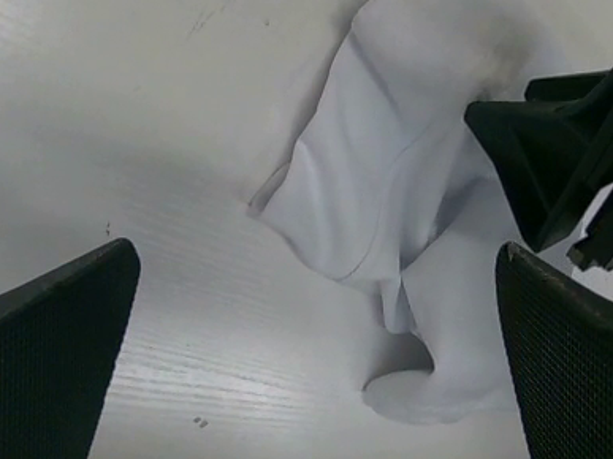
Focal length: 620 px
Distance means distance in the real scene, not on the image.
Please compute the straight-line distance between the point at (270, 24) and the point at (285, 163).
71 millimetres
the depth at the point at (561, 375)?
105 millimetres
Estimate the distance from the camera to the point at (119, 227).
286 millimetres
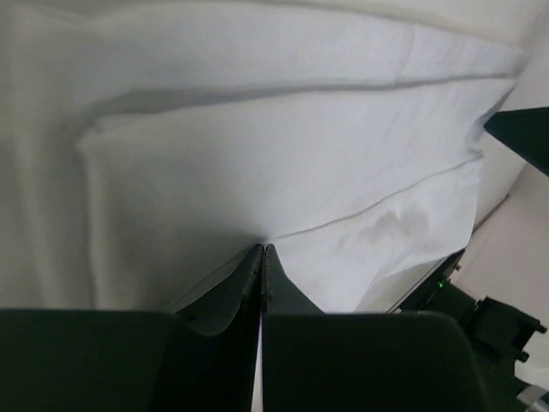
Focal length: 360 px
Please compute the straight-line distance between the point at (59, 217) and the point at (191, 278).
54 millimetres
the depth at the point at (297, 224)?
163 millimetres
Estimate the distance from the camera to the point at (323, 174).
157 millimetres
